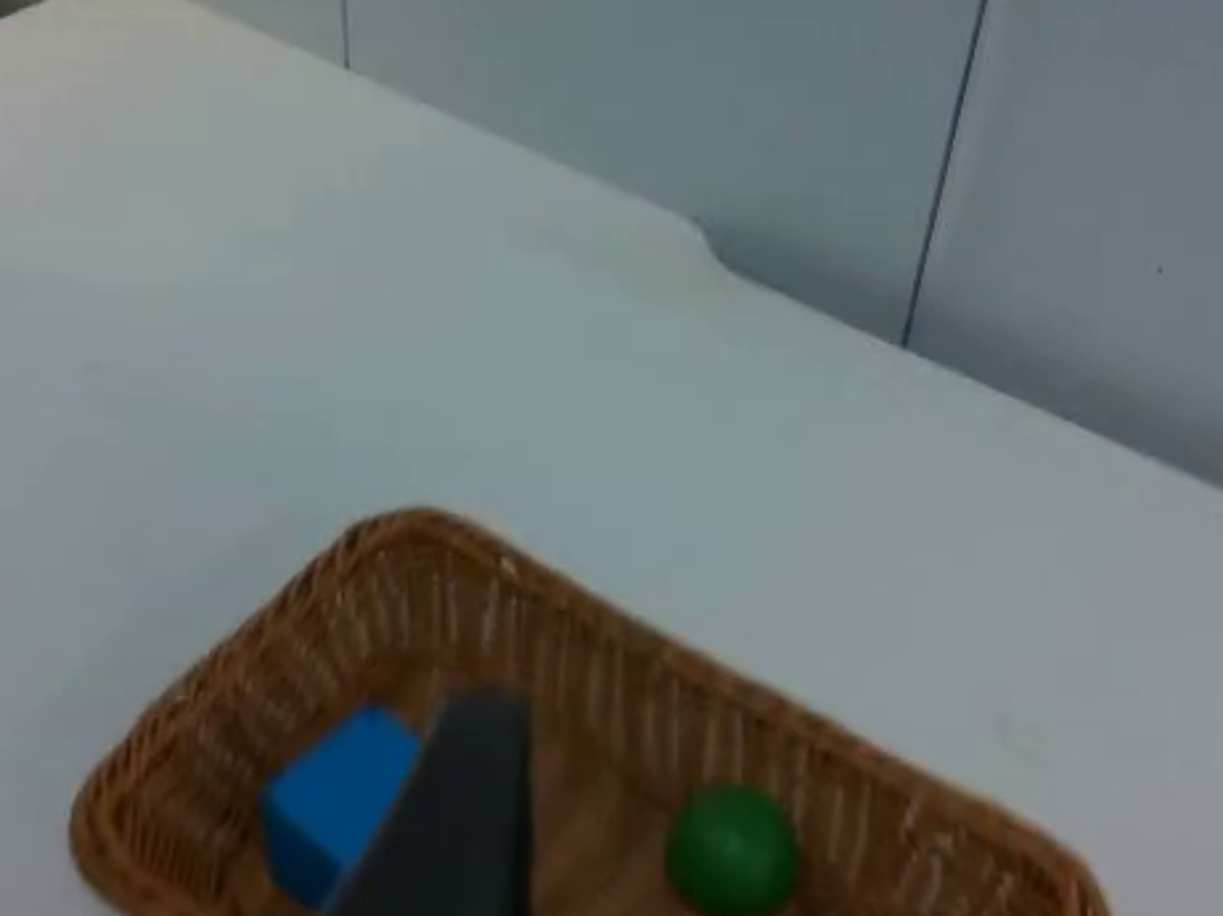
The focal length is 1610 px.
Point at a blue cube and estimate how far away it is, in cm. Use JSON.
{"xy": [326, 803], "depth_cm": 51.6}
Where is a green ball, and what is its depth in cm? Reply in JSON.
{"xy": [731, 856], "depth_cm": 52.9}
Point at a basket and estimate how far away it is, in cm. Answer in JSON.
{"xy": [419, 607], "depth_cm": 62.2}
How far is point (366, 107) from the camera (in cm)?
100.4
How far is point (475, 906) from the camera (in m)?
0.082
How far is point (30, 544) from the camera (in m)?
0.695
